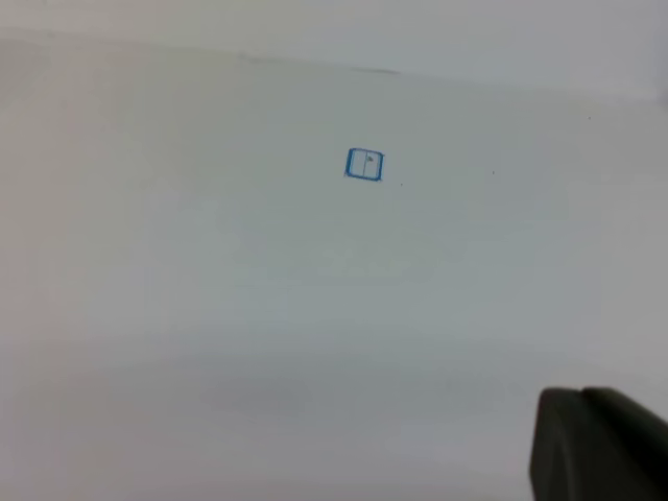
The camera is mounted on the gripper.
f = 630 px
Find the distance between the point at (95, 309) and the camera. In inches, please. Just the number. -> 13
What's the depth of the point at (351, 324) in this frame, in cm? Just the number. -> 34
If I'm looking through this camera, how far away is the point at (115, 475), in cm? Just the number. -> 26
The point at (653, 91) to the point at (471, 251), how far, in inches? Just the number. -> 13
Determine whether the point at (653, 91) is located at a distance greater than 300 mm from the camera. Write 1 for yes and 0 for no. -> 1
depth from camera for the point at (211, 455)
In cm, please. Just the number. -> 27
